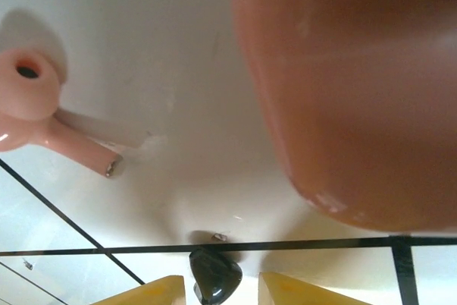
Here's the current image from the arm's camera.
side shift to align with the large pink rounded case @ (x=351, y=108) - 2 centimeters right
gripper tip distance to the pink earbud @ (x=29, y=100) - 7 centimeters
distance, fingertips to the black earbud @ (x=214, y=276) - 1 centimeter
the large pink rounded case distance to camera - 5 centimeters
